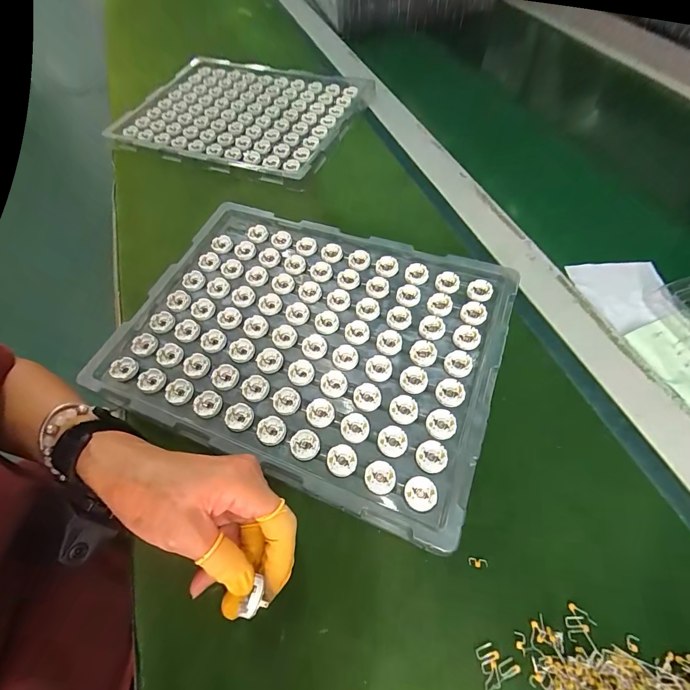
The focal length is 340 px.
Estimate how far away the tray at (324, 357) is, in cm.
32.2
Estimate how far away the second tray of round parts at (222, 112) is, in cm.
53.3
